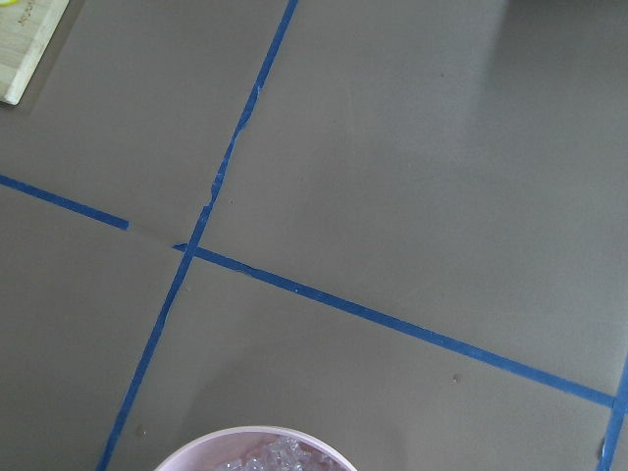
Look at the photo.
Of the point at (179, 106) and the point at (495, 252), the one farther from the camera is the point at (179, 106).
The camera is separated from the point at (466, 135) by 432 millimetres.
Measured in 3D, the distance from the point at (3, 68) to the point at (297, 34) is 326 millimetres.
